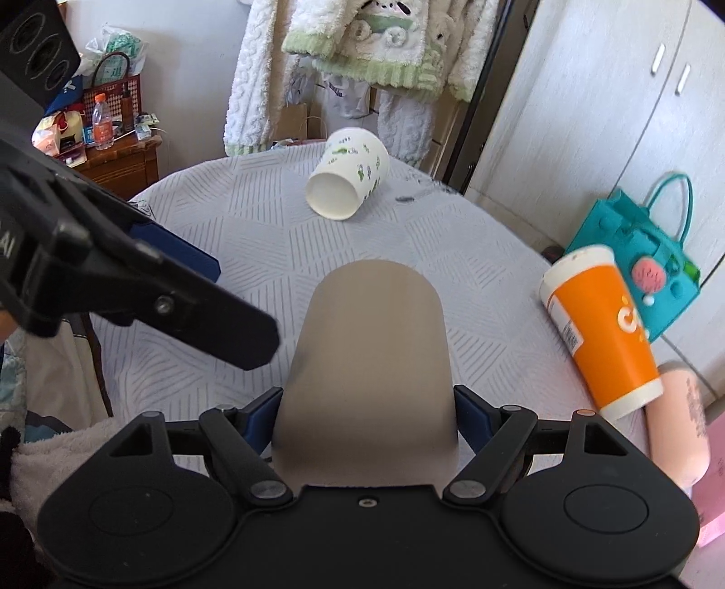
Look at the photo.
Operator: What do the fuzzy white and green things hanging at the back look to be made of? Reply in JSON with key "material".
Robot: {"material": "soft fabric"}
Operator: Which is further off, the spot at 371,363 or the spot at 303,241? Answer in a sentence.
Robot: When the spot at 371,363 and the spot at 303,241 are compared by camera distance, the farther is the spot at 303,241.
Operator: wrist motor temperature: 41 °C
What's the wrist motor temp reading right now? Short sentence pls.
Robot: The wrist motor temperature is 41 °C.
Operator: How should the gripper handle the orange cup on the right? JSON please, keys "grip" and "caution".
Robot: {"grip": "light pinch around the sides", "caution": "don't squeeze hard, it could crush"}
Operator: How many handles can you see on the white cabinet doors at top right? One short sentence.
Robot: There are two handles visible.
